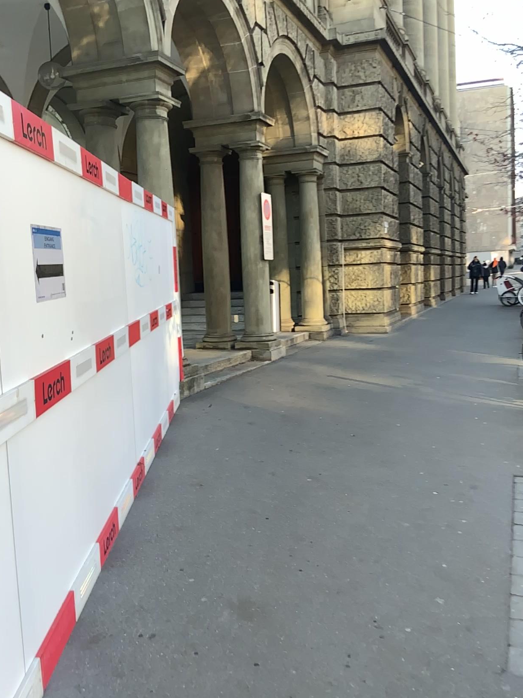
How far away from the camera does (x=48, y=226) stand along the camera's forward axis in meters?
2.77

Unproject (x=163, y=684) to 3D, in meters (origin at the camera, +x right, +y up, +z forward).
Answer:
(-0.36, -1.23, 2.55)

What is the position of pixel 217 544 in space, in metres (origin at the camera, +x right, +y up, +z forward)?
(-0.24, -1.06, 3.76)

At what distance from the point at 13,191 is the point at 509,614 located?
103 inches

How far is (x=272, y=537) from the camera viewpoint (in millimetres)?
3825

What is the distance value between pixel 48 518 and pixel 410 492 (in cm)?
250

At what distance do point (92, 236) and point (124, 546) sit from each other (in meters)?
1.67

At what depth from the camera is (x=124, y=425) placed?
175 inches

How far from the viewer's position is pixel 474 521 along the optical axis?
12.9 feet

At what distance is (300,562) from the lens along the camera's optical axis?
3497 mm

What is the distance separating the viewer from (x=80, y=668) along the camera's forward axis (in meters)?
2.67

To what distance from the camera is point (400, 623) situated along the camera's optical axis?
2902 millimetres

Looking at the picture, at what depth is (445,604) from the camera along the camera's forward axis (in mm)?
3046

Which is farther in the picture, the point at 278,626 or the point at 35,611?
the point at 278,626

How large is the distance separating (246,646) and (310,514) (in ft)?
4.63

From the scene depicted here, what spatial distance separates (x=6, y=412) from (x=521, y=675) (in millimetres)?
2062

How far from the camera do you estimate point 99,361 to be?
3691 millimetres

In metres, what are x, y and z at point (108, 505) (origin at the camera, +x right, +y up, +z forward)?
(-0.85, -0.87, 3.87)

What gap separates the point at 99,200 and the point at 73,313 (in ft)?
3.09
